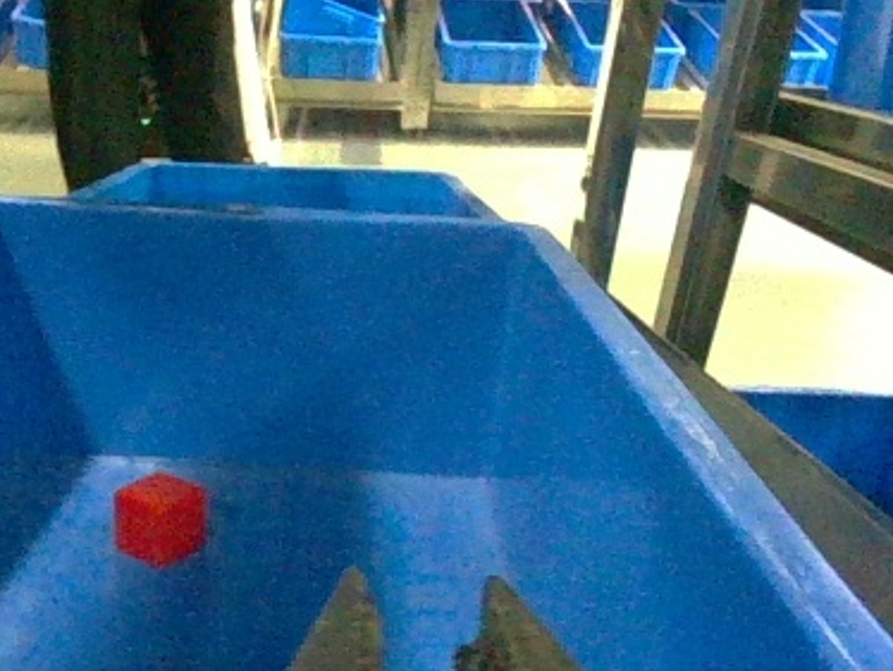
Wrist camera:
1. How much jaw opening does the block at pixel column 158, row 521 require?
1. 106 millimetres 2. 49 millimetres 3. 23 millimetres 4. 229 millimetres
2
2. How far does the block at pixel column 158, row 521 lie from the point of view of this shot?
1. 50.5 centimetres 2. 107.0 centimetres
1
